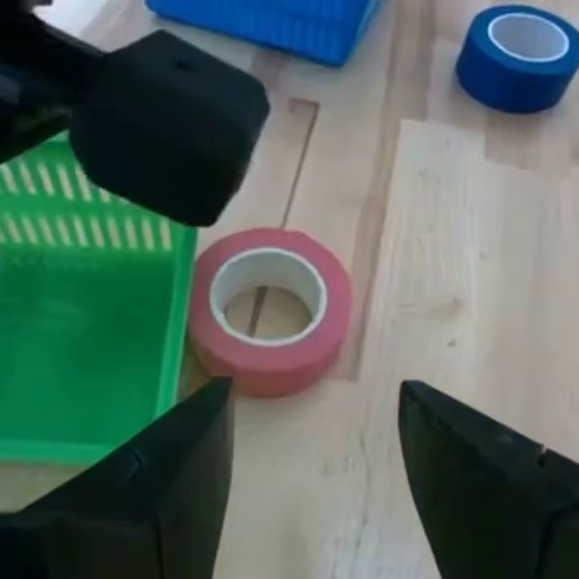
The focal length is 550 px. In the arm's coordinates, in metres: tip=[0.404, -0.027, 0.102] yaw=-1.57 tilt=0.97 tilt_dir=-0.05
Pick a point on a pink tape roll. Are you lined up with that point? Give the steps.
Pink tape roll: at (266, 257)
Going straight down, the gripper lands at: (281, 519)
Error right in the image ≈ -0.007 m
Error up in the image ≈ 0.091 m
Image right, in the arm's axes = (cos(yaw), sin(yaw)) = (cos(-1.57), sin(-1.57)) = (0.001, -1.000)
Image up, in the arm's axes = (-sin(yaw), cos(yaw)) = (1.000, 0.001)
Move = error right × image right + error up × image up = -0.007 × (0.001, -1.000) + 0.091 × (1.000, 0.001) = (0.091, 0.007) m
New position = tip + move = (0.404, -0.027) + (0.091, 0.007) = (0.495, -0.020) m
Distance to move = √(0.091² + 0.007²) = 0.091 m
Lined up (within 0.02 m)? 0.091 ≥ 0.02, so no
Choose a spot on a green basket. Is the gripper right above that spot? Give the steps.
Green basket: at (31, 378)
Going straight down, the gripper lands at: (281, 519)
Error right in the image ≈ -0.094 m
Error up in the image ≈ 0.049 m
Image right, in the arm's axes = (cos(yaw), sin(yaw)) = (cos(-1.57), sin(-1.57)) = (0.001, -1.000)
Image up, in the arm's axes = (-sin(yaw), cos(yaw)) = (1.000, 0.001)
Move = error right × image right + error up × image up = -0.094 × (0.001, -1.000) + 0.049 × (1.000, 0.001) = (0.049, 0.094) m
New position = tip + move = (0.404, -0.027) + (0.049, 0.094) = (0.453, 0.067) m
Distance to move = √(0.049² + 0.094²) = 0.106 m
Lined up (within 0.02 m)? 0.106 ≥ 0.02, so no
